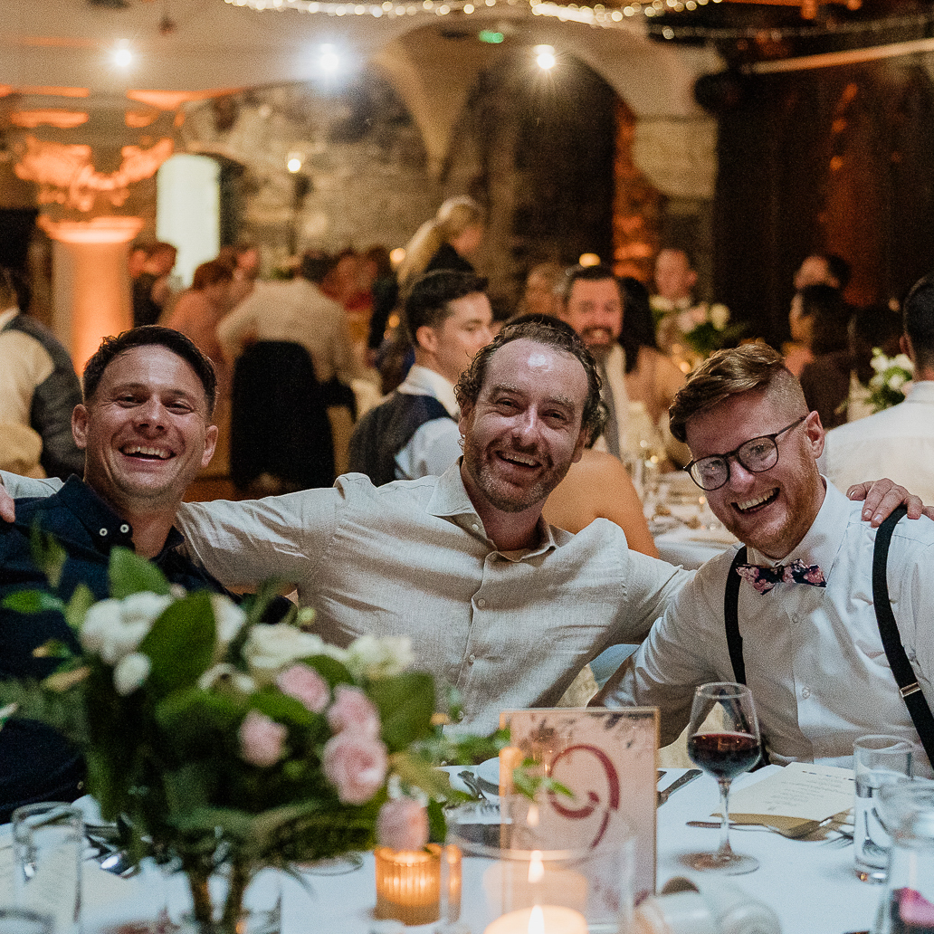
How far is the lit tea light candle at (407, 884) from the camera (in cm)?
151.9
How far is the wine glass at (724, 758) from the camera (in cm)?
176.3
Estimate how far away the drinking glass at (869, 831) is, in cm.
170.8
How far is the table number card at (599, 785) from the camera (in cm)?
157.0
